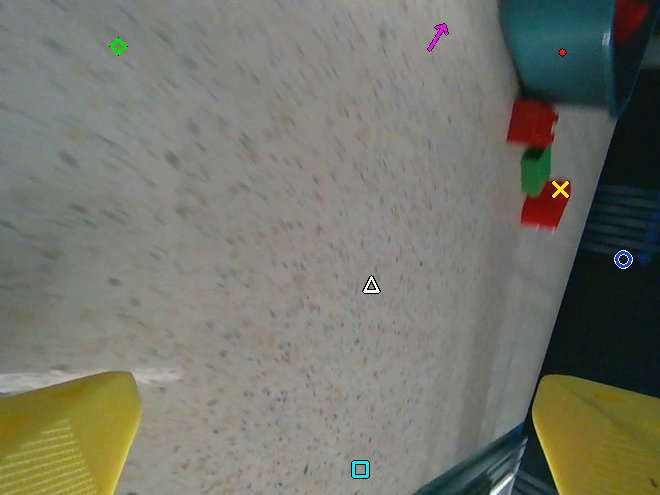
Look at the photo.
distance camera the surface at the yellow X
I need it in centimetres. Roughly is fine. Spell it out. Thirty-nine centimetres
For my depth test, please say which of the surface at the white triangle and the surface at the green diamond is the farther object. The surface at the white triangle
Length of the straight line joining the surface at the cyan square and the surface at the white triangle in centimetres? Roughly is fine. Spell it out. Thirteen centimetres
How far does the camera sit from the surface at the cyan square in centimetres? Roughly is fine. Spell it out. Twenty-six centimetres
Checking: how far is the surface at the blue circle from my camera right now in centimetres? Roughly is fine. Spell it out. Sixty-eight centimetres
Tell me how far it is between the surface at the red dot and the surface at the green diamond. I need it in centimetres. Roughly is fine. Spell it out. Twenty-six centimetres
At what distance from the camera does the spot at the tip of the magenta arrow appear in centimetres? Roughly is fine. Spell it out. Twenty-two centimetres
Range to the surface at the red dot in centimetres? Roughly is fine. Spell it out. Twenty-five centimetres
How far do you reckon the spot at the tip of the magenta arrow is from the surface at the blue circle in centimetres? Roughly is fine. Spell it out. Sixty-six centimetres
